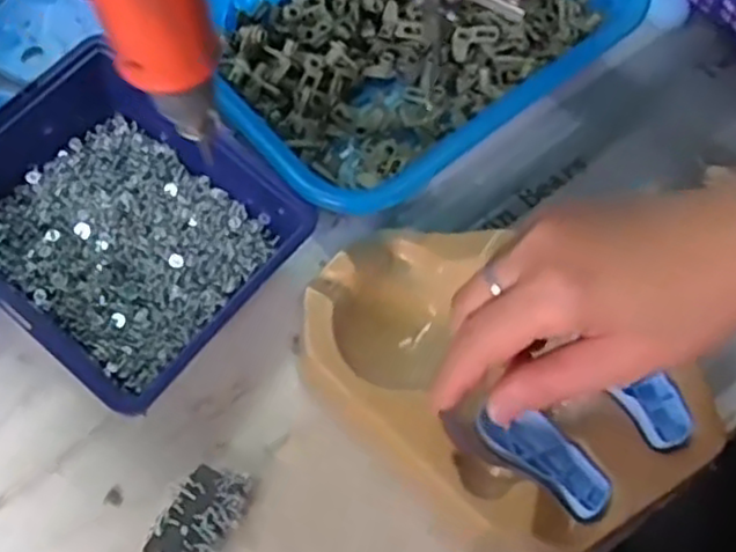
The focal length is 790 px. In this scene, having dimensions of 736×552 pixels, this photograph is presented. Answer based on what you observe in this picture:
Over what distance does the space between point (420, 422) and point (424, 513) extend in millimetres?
60

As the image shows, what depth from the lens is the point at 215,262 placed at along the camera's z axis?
428 mm

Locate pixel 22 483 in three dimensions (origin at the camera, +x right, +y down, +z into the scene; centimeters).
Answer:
(-17.7, 10.4, 39.2)

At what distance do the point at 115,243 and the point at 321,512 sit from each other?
178mm

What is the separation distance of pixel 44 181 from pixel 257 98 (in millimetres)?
130

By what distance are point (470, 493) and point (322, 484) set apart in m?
0.083

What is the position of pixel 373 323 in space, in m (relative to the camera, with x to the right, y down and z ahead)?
(0.000, 0.024, 0.418)

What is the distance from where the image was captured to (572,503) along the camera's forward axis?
1.244ft

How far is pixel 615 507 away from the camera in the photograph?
1.240 feet

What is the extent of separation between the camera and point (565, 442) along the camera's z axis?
0.397 meters

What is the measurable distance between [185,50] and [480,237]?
0.218 meters

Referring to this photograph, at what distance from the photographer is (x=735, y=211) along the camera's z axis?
0.306m

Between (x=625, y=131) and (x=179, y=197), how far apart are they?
27.9 cm

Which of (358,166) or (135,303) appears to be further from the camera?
(358,166)

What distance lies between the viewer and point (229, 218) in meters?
0.434

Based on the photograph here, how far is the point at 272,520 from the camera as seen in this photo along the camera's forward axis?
0.393 meters

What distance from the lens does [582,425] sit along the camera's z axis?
398 mm

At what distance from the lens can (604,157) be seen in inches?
19.67

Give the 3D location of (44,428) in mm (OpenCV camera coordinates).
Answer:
(-171, 79, 405)
